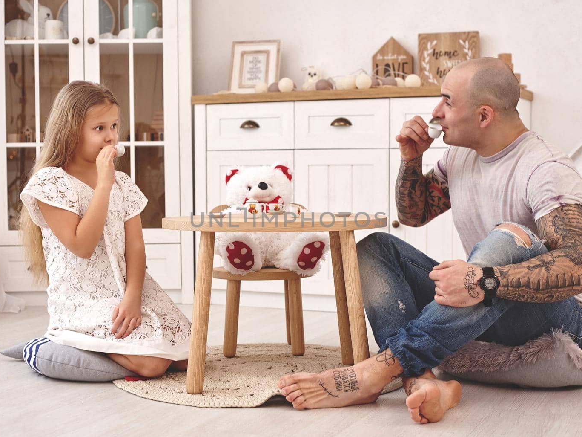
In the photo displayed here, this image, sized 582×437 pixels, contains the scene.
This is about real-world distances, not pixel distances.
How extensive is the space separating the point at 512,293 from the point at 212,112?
6.14 feet

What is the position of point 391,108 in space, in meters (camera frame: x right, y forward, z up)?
(0.41, 2.71, 0.45)

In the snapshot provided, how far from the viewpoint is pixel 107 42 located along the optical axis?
3000mm

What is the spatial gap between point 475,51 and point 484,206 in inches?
59.9

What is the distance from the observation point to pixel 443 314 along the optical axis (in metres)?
1.37

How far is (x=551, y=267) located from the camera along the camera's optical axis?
4.43 feet

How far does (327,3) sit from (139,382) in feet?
7.09

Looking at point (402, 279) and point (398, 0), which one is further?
point (398, 0)

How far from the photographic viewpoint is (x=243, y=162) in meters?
2.89

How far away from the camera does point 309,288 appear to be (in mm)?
2841

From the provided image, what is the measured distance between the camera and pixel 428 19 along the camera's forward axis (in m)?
3.02

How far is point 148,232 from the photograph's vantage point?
3014mm

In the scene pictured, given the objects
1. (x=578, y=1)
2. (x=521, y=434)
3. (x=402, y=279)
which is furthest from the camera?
(x=578, y=1)

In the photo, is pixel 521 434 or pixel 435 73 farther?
pixel 435 73

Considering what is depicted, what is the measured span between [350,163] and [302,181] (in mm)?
220

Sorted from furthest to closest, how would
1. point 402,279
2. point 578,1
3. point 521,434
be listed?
point 578,1, point 402,279, point 521,434

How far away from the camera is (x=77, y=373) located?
1701 millimetres

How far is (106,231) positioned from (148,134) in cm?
132

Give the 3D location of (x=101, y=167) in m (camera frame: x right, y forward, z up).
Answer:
(-0.49, 1.73, 0.13)

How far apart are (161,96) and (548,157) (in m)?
1.98

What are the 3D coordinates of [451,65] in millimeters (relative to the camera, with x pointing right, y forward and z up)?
(708, 2951, 676)

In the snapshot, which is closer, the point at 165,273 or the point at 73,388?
the point at 73,388

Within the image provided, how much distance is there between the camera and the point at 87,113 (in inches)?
71.3
